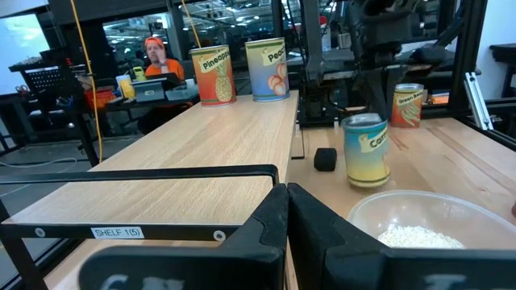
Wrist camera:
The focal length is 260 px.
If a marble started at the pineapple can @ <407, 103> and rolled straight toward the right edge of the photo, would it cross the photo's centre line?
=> No
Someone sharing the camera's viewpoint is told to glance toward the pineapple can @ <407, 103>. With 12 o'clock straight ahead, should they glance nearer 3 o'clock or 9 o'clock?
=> 3 o'clock
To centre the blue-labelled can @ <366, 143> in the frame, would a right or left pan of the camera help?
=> Right
